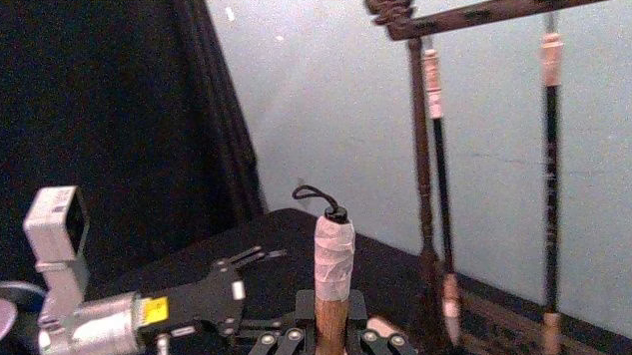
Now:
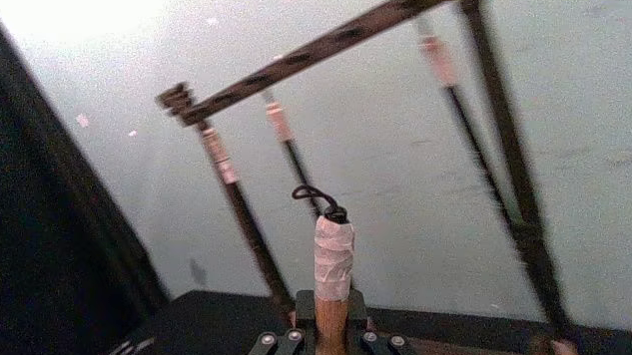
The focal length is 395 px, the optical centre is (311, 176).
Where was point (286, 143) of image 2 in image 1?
[550, 89]
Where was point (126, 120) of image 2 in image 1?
[278, 20]
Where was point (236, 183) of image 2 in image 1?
[439, 120]
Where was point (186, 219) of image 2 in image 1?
[309, 138]
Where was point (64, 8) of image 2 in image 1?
out of view
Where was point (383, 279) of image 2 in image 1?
[523, 264]
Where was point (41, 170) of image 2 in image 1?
[181, 52]
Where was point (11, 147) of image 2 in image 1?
[161, 23]
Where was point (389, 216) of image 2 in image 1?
[567, 202]
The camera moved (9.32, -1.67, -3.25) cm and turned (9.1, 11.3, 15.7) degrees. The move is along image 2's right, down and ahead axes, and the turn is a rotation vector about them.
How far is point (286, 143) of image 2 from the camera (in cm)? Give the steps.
Match in image 1: (550, 89)
Lens distortion: small
Without the rotation = (550, 89) rotated by (-9.1, -11.3, -15.7) degrees = (429, 113)
Shift in x = 429 - 286 = 143 px
Pixels from centre = 429 - 311 = 118 px
Depth = (focal length * move right - pixels from centre * move ahead) / shift = (395 * 9.32 - 118 * (-3.25)) / 143 = (3681.4 - (-383.5)) / 143 = 4064.9 / 143 = 28.4 cm
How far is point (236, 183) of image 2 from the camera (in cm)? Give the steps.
Match in image 1: (439, 120)
Lens distortion: small
Without the rotation = (439, 120) rotated by (-9.1, -11.3, -15.7) degrees = (346, 163)
Shift in x = 346 - 236 = 110 px
Pixels from centre = 346 - 311 = 35 px
Depth = (focal length * move right - pixels from centre * move ahead) / shift = (395 * 9.32 - 35 * (-3.25)) / 110 = (3681.4 - (-113.75)) / 110 = 3795.15 / 110 = 34.5 cm
